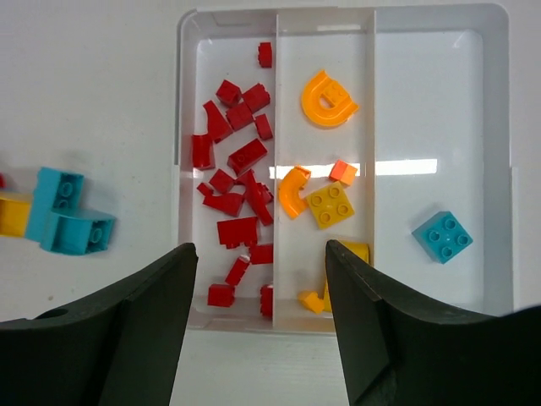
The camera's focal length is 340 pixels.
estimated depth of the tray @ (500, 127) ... 10 inches
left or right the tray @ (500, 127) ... right
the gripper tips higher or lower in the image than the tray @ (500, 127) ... lower
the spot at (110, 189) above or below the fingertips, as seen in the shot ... above
